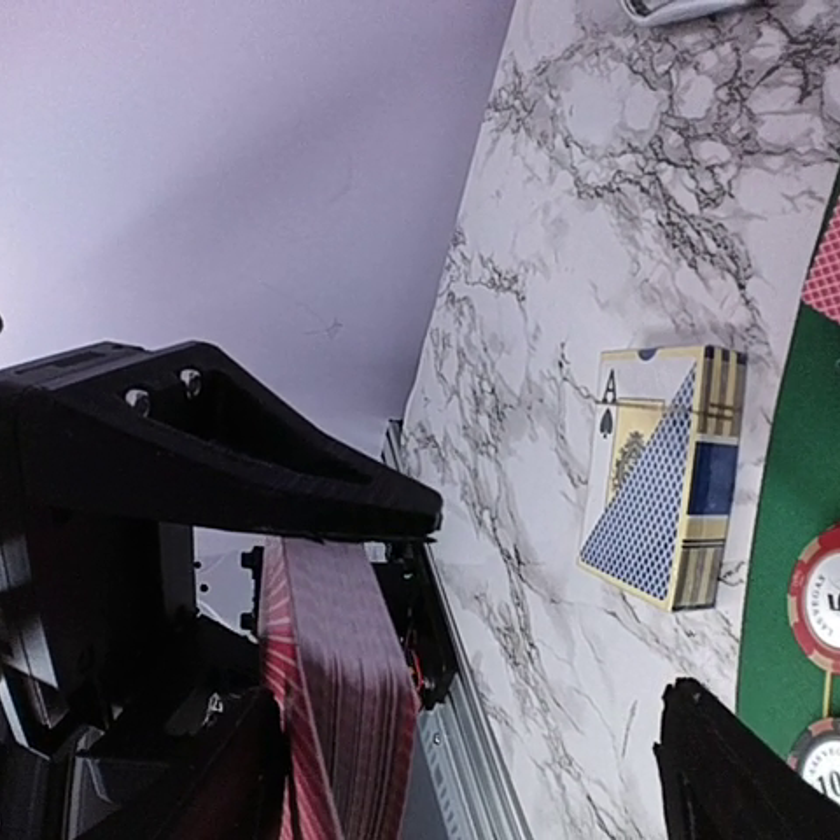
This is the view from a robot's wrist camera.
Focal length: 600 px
Operator: Estimate the left/right move needed to align the gripper with the chip at x=839, y=756.
Robot: Right: 99 mm.
Operator: How far is the chip at x=839, y=756 in front of your fingers, counting only the direction they point?
Robot: 9 mm.
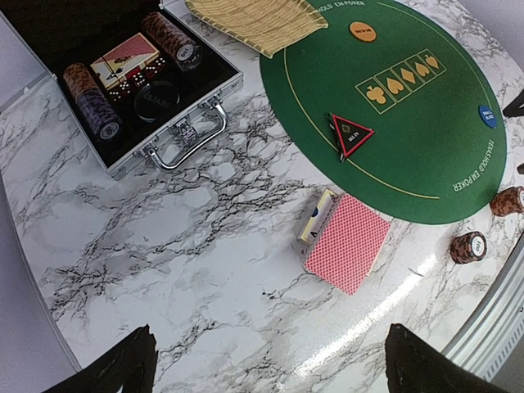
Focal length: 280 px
Operator: Estimate the left/right move needed to align the gripper with the case.
Robot: Left: 77 mm.
Operator: How far is the case in front of your fingers, counting only the direction they point?
Robot: 279 mm.
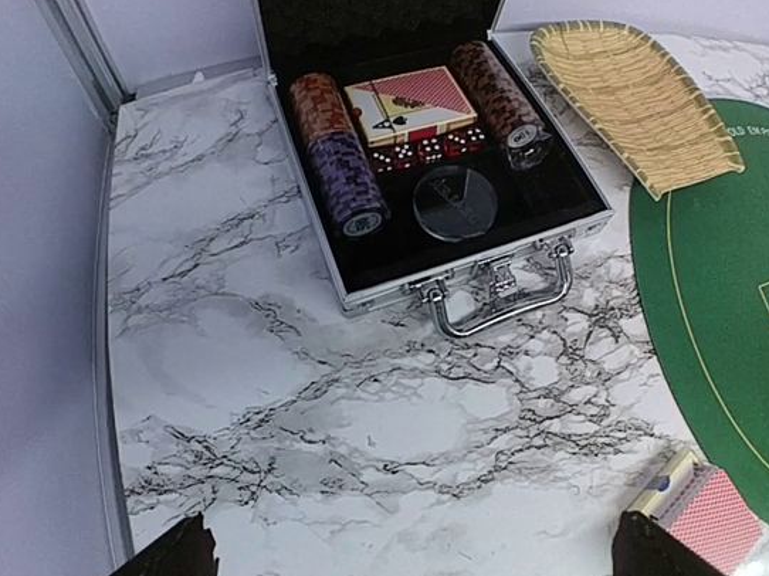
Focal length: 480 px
Operator: Estimate the left/right move needed to align the gripper with the case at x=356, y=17.
Robot: Left: 41 mm.
Operator: How far is the case in front of your fingers, counting only the direction they point?
Robot: 326 mm.
